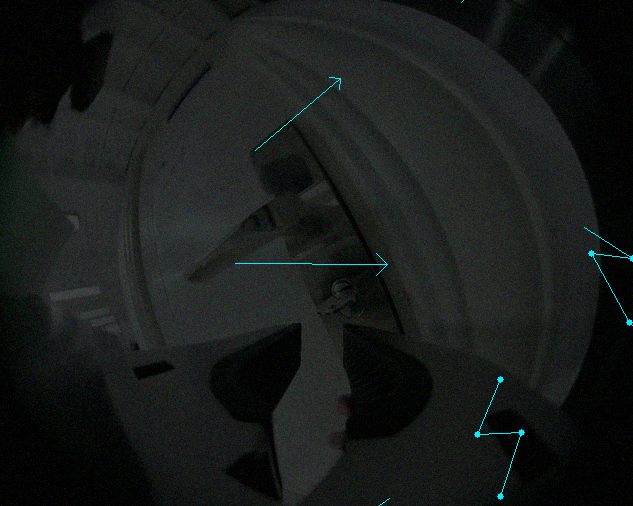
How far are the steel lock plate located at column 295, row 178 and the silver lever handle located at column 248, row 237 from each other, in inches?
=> ~3.4 in
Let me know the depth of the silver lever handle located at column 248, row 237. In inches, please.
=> Maybe 3.6 in.
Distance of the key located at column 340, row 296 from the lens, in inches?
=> That's 5.2 in.
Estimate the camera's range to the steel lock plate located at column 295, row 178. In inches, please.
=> Maybe 5.6 in.
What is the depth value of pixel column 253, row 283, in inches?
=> Somewhere near 6.9 in.
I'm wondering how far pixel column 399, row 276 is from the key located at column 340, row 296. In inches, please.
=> Roughly 2.2 in in a straight line.
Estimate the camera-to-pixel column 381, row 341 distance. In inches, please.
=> I'd say 3.0 in.
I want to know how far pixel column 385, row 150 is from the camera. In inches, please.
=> It's about 3.6 in away.
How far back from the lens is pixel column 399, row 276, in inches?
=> 4.6 in or so.
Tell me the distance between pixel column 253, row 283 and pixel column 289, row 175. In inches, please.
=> 5.3 in or so.
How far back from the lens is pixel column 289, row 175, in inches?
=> I'd say 5.7 in.
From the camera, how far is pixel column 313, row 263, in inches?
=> Depth: 5.6 in.
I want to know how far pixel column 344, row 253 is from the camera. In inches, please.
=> Maybe 5.1 in.
